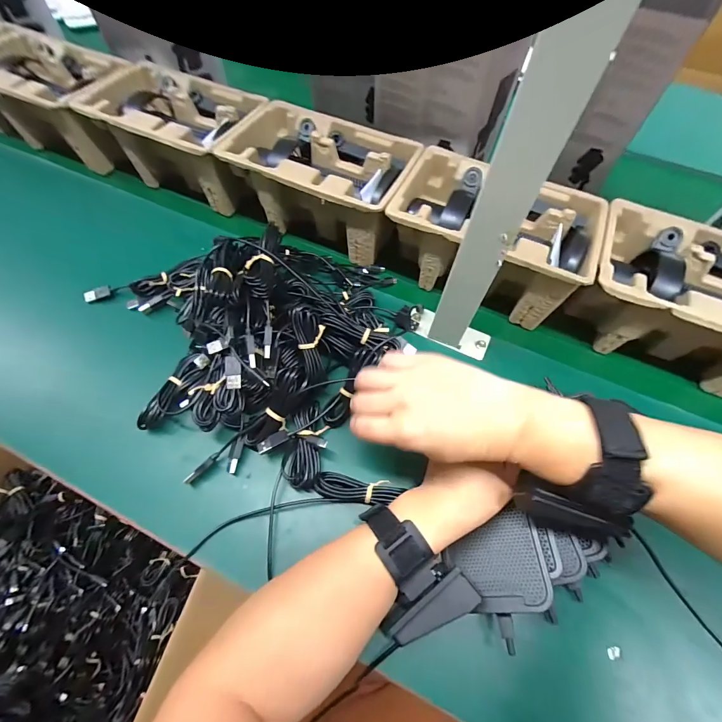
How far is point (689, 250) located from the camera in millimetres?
384

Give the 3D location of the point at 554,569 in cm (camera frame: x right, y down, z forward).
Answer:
(15.2, 16.4, 27.7)

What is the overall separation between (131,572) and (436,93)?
0.820m

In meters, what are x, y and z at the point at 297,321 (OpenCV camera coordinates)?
(-0.063, -0.039, 0.350)

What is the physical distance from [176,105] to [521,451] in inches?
24.53

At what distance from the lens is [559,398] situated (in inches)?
9.40

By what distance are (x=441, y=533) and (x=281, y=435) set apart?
0.166 meters

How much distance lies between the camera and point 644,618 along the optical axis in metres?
0.309

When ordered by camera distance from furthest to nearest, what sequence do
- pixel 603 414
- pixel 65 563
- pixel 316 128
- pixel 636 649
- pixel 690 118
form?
pixel 690 118 → pixel 65 563 → pixel 316 128 → pixel 636 649 → pixel 603 414

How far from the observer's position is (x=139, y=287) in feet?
1.363

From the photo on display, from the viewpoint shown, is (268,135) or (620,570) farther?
(268,135)

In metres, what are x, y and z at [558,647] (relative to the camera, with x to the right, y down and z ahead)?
(0.185, 0.268, 0.330)

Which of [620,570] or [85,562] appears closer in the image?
[620,570]

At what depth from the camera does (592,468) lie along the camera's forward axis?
208 mm

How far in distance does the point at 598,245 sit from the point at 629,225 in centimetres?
8.2

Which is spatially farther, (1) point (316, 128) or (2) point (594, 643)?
(1) point (316, 128)

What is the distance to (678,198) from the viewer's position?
0.694 m

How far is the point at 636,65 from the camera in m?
0.413

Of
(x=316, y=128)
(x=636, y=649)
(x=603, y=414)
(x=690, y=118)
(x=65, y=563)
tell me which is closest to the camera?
(x=603, y=414)

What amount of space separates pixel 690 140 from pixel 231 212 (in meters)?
0.988

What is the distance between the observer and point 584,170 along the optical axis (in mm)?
517

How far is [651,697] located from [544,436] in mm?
270

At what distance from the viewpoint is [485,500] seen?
276 mm
